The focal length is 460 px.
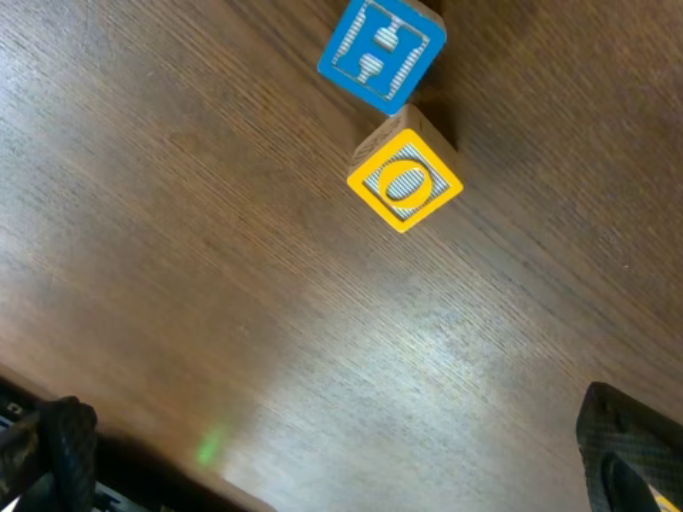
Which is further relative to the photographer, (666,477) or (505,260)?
(505,260)

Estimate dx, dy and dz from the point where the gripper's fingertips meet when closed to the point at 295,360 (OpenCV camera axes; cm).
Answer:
(-2.2, 2.7, 17.3)

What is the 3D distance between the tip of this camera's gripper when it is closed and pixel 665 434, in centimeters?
5.9

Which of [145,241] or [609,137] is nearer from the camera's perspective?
[609,137]

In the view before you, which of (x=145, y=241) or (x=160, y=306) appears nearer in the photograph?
(x=145, y=241)

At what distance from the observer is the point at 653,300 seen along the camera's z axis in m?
0.21

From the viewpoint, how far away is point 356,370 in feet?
0.87

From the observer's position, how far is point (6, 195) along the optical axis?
0.23m

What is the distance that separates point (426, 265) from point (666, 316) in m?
0.11

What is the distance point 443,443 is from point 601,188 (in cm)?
18.3

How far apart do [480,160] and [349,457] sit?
224 mm

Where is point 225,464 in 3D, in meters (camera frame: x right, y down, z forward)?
(-0.089, 0.159, 0.348)

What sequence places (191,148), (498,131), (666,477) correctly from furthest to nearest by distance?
(191,148) → (498,131) → (666,477)

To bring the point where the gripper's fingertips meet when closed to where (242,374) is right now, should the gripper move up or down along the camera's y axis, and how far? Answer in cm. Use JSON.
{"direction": "down", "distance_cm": 4.0}

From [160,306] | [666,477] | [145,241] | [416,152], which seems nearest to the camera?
[666,477]

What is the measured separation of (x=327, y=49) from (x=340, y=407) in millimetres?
214

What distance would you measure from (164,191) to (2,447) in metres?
0.16

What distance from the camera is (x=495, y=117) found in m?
0.18

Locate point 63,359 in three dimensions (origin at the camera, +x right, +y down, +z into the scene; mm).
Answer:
(-189, 70, 303)

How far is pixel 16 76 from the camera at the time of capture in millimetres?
192

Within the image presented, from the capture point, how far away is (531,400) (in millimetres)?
259

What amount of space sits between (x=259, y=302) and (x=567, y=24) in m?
0.18

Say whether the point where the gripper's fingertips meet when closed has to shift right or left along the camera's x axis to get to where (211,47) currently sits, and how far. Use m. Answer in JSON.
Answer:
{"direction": "left", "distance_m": 0.045}

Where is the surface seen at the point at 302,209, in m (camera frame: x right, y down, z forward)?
(-0.018, -0.021, 0.211)

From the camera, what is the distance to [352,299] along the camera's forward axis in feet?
0.78

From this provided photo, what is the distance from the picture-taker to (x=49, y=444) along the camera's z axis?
0.241 ft

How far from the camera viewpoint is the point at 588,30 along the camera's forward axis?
156 mm
